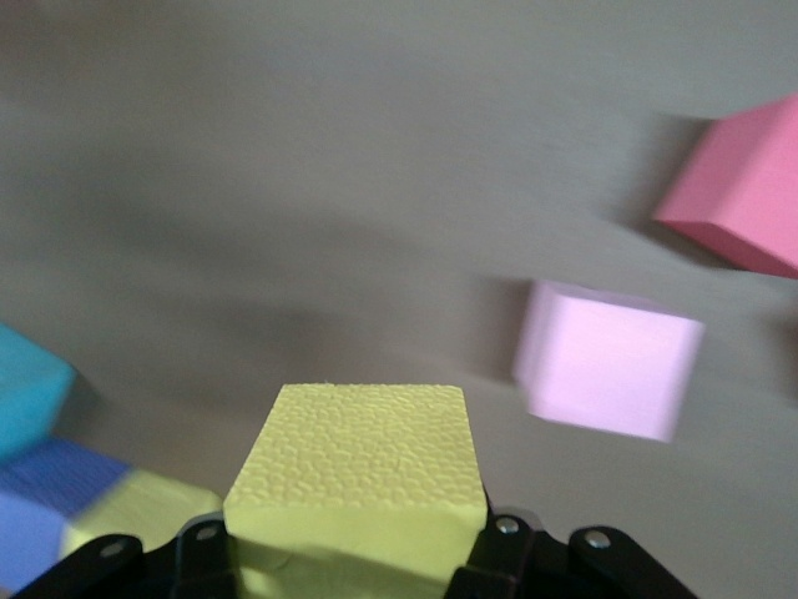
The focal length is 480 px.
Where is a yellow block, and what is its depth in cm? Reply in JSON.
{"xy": [355, 499], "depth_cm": 10.5}
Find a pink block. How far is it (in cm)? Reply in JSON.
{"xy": [605, 358], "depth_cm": 21.8}
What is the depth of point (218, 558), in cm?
9.9
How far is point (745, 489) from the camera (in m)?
0.29
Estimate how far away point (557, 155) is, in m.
0.26
